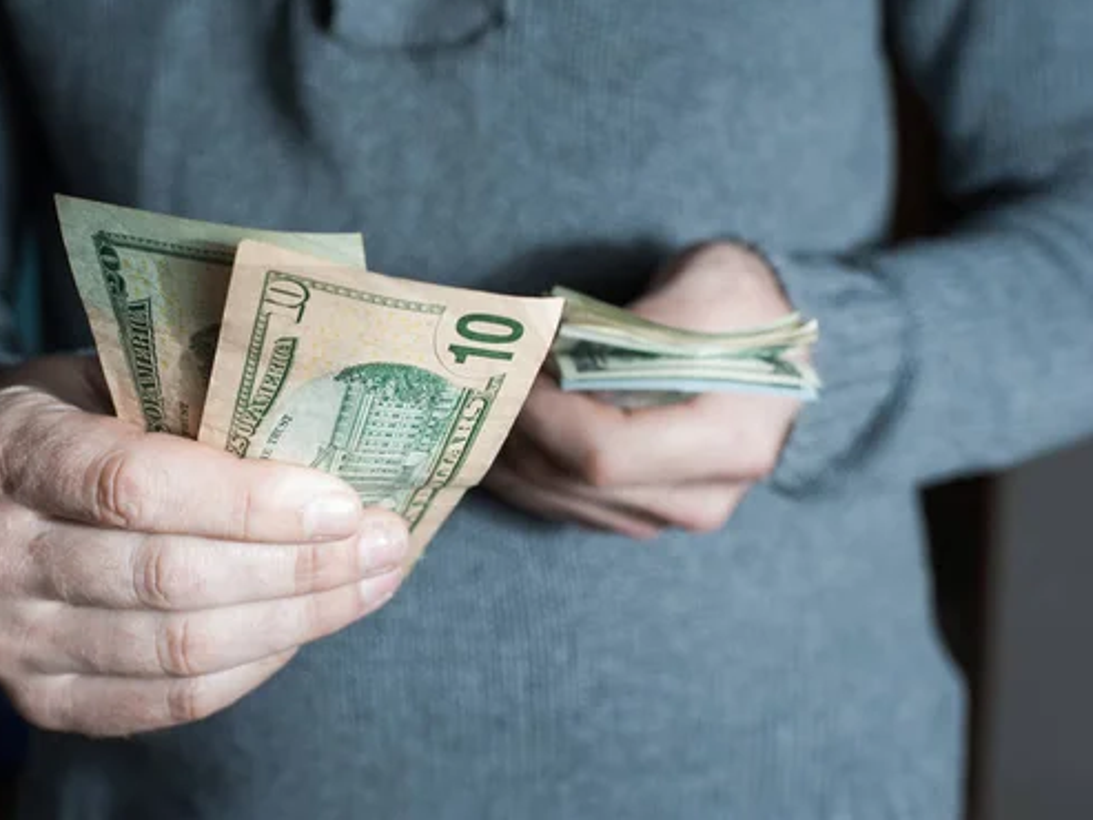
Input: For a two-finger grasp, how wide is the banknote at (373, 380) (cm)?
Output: Roughly 6.7 cm.
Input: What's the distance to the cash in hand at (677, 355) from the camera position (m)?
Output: 0.480 m or so.
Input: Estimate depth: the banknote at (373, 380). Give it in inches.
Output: It's roughly 17.7 in from the lens.
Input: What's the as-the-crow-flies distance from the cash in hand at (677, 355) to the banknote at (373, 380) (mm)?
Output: Roughly 77 mm in a straight line.
